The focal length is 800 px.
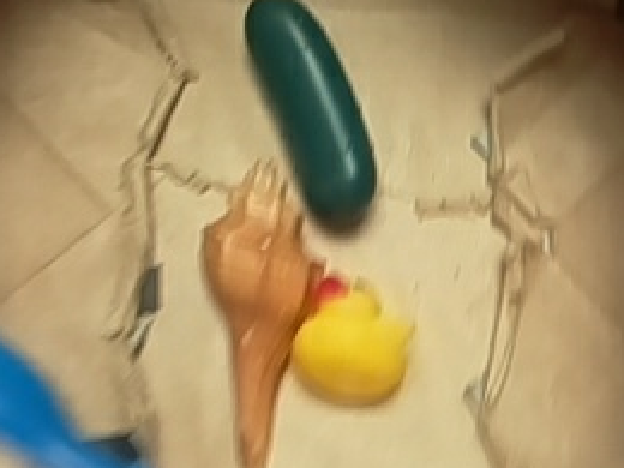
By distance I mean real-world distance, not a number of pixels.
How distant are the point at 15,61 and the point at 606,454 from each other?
0.217m

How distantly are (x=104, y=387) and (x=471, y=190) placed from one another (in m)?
0.123

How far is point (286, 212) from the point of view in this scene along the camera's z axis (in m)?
0.226

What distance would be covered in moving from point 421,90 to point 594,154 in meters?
0.059

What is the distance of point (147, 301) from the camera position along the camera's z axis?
23.5 cm

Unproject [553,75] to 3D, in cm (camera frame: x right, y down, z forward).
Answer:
(7.8, -5.2, 25.3)

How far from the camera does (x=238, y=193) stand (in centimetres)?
22.7

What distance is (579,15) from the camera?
0.842 ft

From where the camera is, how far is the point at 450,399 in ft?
0.741

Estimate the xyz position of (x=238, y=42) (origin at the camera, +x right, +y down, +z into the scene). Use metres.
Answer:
(-0.024, -0.062, 0.262)

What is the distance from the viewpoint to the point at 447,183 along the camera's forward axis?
24.7cm

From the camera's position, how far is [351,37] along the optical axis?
0.859ft

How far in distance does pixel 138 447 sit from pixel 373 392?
0.066m

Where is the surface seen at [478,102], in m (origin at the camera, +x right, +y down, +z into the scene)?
(0.053, -0.043, 0.254)

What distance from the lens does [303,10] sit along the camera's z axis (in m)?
0.245

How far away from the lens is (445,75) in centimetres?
25.7

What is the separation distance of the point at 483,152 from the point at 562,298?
53 millimetres

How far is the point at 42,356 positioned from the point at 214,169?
7.4cm
